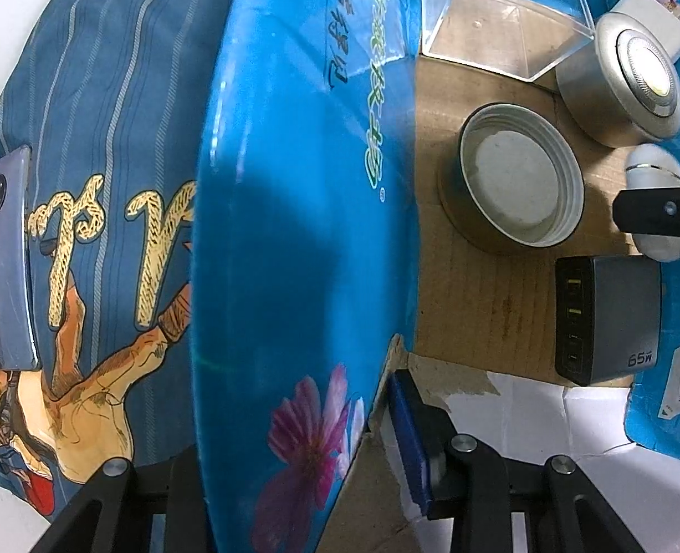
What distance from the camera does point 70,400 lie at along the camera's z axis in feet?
0.437

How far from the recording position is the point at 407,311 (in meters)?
0.135

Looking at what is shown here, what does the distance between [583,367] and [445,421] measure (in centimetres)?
8.1

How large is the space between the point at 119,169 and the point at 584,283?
0.737ft

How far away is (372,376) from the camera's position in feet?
0.342

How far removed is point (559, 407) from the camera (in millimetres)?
137

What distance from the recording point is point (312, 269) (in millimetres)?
67

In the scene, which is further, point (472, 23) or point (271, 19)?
point (472, 23)

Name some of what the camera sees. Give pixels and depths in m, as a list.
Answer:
- carton wall [301, 245]: 0.062 m

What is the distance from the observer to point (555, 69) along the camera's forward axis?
139 mm

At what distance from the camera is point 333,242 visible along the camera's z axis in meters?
0.073

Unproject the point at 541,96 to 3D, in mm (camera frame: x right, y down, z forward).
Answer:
(110, -99, 142)

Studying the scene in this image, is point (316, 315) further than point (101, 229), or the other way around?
point (101, 229)

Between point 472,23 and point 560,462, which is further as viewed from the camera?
point 472,23

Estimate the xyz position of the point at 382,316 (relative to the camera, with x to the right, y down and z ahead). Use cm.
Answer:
(1.4, 1.3, 10.8)

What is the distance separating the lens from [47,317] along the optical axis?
13.5 cm

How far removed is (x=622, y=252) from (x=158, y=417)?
0.261m

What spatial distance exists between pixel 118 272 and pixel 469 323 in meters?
0.167
